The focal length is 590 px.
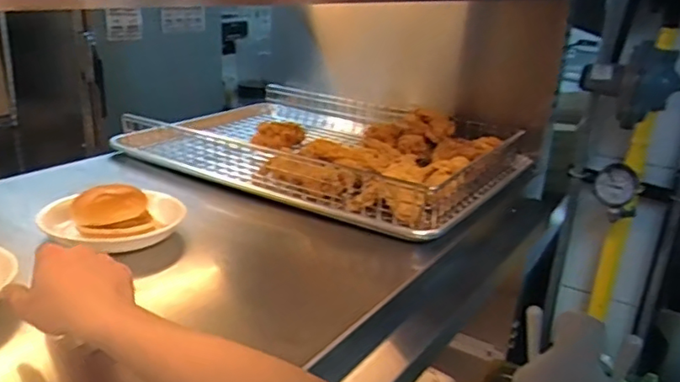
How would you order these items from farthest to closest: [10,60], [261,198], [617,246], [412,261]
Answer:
[10,60]
[617,246]
[261,198]
[412,261]

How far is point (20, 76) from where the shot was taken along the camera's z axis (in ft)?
6.557

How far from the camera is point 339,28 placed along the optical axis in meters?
1.388

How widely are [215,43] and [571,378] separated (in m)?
1.829

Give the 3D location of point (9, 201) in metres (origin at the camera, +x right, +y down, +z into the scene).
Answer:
(-0.477, 0.015, 0.847)

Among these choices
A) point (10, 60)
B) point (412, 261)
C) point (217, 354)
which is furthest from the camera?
point (10, 60)

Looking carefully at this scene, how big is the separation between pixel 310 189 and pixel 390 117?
0.380m

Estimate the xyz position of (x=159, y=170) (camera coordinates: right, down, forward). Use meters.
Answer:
(-0.310, -0.035, 1.007)

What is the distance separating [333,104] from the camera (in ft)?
4.292

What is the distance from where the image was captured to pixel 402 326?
1279mm

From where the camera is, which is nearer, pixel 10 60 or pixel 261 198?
pixel 261 198

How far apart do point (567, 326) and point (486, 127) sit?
0.397m

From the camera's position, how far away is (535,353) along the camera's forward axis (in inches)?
44.22

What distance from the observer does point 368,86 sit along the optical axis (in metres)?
1.475

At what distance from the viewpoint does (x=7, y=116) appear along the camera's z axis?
2.024 m

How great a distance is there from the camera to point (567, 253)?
1.184m

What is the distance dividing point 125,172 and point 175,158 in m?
0.100

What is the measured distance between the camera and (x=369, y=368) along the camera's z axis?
1.123 meters

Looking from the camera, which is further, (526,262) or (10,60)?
(10,60)

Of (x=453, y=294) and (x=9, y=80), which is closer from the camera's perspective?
(x=453, y=294)

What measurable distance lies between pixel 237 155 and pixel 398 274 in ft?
1.097

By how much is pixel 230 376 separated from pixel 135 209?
1.343 feet

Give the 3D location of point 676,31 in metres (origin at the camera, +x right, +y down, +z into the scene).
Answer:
(0.550, -0.261, 0.960)
